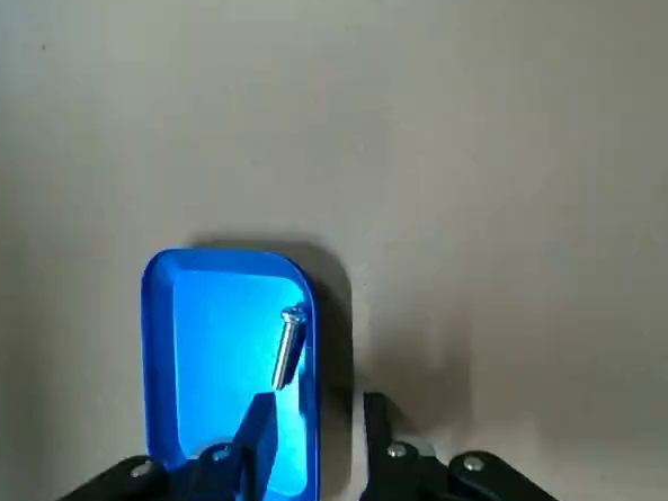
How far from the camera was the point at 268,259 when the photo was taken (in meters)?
0.163

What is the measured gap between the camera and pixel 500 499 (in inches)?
3.43

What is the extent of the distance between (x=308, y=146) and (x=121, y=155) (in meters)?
0.107

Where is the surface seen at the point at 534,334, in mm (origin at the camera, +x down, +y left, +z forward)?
(26, -61, 130)

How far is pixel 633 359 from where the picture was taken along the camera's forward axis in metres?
0.118

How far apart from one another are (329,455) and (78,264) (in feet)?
0.551

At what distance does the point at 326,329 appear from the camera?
16.5 cm

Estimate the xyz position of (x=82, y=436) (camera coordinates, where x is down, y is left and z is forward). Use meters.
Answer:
(0.104, 0.140, 0.244)

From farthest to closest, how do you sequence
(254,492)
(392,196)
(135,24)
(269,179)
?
1. (135,24)
2. (269,179)
3. (392,196)
4. (254,492)

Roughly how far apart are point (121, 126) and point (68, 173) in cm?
4.9

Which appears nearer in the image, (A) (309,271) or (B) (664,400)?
(B) (664,400)

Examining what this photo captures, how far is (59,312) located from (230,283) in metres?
0.134

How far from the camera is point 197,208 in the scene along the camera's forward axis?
192 millimetres

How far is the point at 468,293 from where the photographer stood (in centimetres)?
13.9

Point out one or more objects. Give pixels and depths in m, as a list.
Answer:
- screw (288, 345): 0.160 m
- tray (198, 358): 0.187 m

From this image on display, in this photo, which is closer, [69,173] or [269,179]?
[269,179]

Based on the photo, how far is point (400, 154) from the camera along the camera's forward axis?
14.7 cm

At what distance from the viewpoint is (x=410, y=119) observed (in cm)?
14.5
